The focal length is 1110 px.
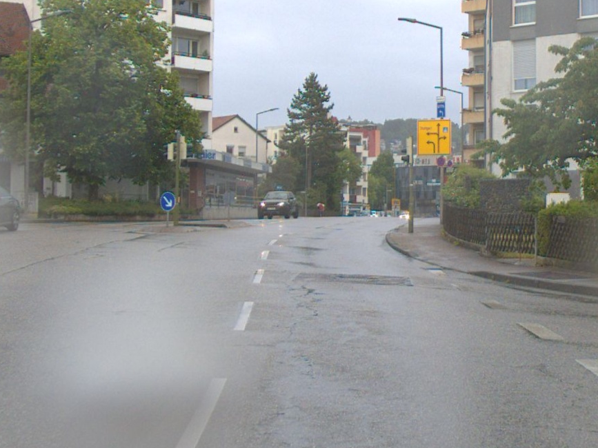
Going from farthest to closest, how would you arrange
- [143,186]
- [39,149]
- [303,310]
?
[143,186] → [39,149] → [303,310]

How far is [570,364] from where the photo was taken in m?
9.71

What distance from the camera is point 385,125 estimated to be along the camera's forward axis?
48541 mm

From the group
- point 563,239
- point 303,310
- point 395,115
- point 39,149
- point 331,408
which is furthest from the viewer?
point 39,149

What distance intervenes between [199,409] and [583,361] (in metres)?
3.96

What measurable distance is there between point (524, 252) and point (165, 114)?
39.2 meters

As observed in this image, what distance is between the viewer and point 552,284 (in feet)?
60.1

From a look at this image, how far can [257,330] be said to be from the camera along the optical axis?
12.0 m

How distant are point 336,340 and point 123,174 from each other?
5239cm

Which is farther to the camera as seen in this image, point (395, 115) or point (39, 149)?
point (39, 149)

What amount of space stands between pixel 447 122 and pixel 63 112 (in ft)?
74.6

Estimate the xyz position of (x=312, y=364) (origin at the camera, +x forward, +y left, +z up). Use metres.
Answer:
(9.64, -0.12, -1.15)

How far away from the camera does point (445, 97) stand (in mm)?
48196

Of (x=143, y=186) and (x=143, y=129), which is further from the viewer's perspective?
(x=143, y=186)

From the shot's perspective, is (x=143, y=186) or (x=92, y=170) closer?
(x=92, y=170)

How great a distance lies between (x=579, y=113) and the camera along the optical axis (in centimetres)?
2657

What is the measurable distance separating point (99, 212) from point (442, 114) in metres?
20.4

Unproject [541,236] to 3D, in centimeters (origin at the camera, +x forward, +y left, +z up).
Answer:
(2193, -481, -24)

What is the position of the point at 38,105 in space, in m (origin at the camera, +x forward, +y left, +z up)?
(58.78, 13.43, 5.90)

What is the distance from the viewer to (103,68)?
63154mm

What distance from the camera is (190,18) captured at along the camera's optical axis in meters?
80.2

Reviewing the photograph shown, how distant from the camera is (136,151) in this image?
6226 centimetres

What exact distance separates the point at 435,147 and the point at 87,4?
23.2 m
